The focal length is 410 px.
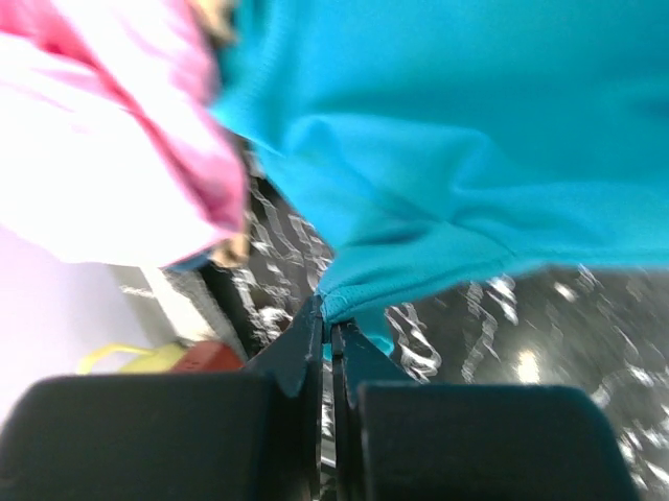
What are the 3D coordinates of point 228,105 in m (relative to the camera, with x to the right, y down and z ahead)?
(-0.059, -0.082, 0.223)

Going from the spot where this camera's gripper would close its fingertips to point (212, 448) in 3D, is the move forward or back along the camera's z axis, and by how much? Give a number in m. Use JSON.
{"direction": "back", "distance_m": 0.113}

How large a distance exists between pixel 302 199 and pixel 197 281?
0.559 ft

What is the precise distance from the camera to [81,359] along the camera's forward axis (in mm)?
494

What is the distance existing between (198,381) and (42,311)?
1.748 feet

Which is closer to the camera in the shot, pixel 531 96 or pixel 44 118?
pixel 531 96

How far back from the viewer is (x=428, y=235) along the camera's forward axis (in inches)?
7.76

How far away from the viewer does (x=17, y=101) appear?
242 millimetres

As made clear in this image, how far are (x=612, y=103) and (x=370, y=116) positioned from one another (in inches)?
4.13

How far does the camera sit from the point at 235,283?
14.61 inches

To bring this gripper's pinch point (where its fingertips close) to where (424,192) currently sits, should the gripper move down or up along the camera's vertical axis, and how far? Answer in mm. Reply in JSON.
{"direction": "up", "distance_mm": 51}

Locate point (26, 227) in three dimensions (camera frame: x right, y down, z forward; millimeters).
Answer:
(-243, -22, 317)

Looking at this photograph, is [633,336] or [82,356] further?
[82,356]

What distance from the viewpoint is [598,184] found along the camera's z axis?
0.17m

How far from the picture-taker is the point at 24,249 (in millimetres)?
444

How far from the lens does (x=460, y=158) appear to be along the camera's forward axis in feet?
0.64

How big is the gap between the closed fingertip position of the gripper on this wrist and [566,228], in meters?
0.11

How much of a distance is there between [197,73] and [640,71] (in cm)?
20.6

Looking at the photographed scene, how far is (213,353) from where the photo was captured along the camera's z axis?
0.39m

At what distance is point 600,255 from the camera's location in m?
0.18

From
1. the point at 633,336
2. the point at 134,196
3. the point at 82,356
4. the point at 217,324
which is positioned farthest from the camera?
the point at 82,356

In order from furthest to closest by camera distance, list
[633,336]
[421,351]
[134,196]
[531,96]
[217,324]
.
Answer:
[217,324], [421,351], [134,196], [633,336], [531,96]

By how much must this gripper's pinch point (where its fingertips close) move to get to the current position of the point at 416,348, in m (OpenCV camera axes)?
(0.058, 0.047, 0.137)

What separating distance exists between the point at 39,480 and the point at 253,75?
0.22 meters

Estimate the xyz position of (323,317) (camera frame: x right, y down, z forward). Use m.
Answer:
(-0.004, 0.019, 0.121)

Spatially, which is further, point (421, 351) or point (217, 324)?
point (217, 324)

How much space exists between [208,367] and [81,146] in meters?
0.22
